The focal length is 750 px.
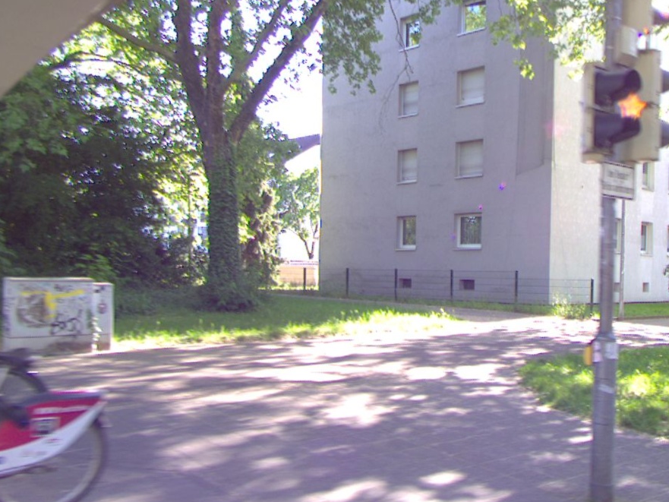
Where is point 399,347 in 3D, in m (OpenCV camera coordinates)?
(1.08, 1.51, 12.20)

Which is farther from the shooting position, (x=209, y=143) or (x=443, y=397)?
(x=209, y=143)

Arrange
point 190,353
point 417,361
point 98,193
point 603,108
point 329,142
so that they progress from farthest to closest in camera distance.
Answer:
point 329,142, point 98,193, point 190,353, point 417,361, point 603,108

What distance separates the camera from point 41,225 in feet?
65.1

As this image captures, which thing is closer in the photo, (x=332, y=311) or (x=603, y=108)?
(x=603, y=108)

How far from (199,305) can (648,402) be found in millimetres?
11591

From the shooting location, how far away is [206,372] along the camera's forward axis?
29.8ft

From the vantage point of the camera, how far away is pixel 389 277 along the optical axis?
32622mm

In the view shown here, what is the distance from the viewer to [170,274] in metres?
25.4

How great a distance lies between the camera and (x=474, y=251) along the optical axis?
2910 centimetres

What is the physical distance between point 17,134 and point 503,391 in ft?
53.0

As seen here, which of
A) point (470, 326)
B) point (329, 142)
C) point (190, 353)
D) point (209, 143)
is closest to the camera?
point (190, 353)

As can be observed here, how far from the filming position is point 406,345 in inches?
494

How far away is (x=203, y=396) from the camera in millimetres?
7651

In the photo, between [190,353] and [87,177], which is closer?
[190,353]

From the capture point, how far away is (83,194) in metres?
21.5

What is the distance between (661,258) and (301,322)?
2311 cm

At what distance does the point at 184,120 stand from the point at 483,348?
37.2 ft

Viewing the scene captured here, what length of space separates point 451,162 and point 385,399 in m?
23.2

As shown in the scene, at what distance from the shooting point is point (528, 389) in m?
8.74

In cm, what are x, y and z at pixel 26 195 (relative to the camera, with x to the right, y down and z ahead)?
(-750, -128, 1923)

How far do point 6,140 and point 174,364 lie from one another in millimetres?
10640

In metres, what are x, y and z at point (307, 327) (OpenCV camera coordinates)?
(-0.48, 1.38, 14.04)
